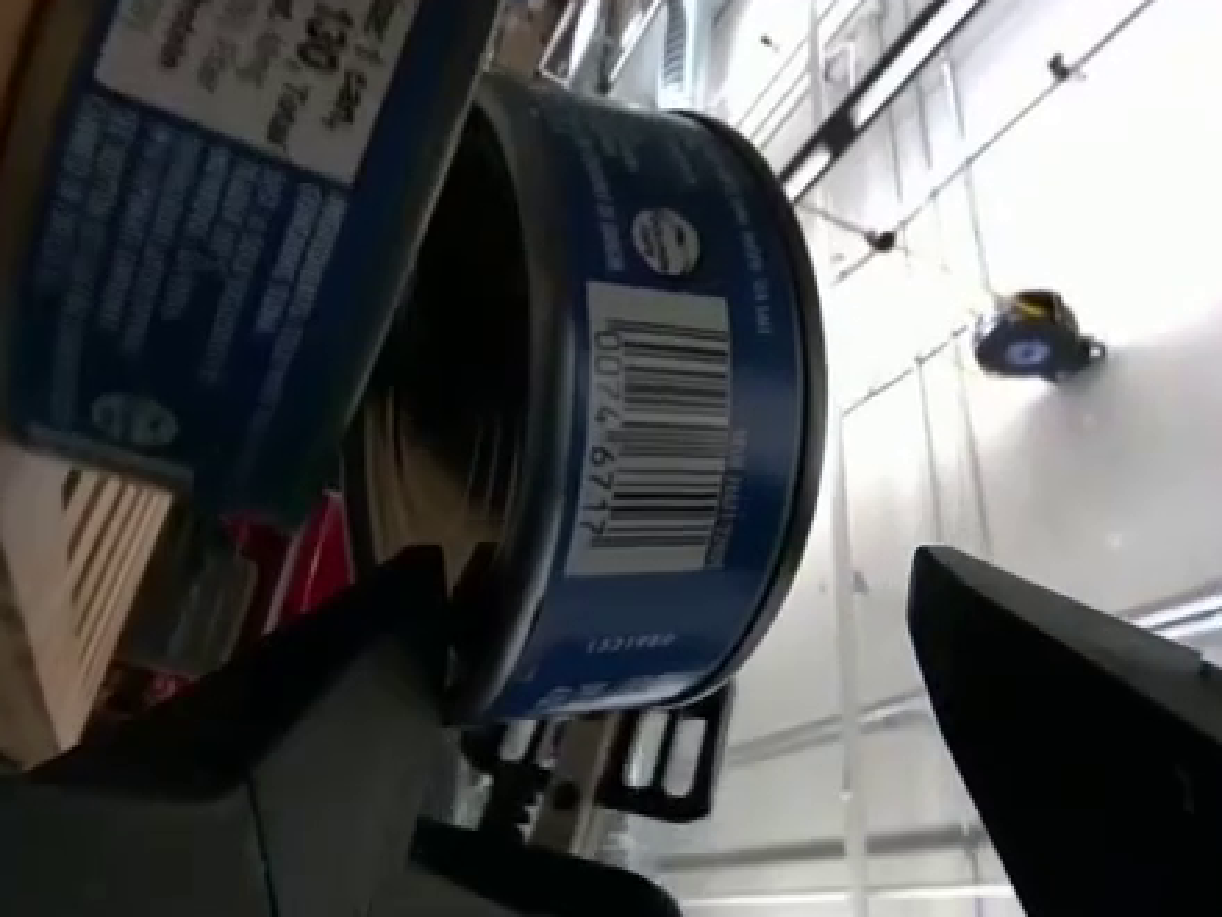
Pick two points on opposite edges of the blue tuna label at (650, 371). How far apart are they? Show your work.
Real span ≈ 7.5 cm
Endpoints: (644, 701), (655, 115)
Span in the image = √((655 - 644)² + (701 - 115)²) = 586 px
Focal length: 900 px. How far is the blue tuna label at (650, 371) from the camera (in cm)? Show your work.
Distance from the camera = focal length × real span / span in the image = 900 × 7.5 / 586 = 11.5 cm
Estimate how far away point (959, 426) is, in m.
3.155
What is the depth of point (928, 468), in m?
3.238
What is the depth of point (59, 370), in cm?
8.8
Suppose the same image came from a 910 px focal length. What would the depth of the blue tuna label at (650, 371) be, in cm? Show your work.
Distance from the camera = focal length × real span / span in the image = 910 × 7.5 / 586 = 11.6 cm
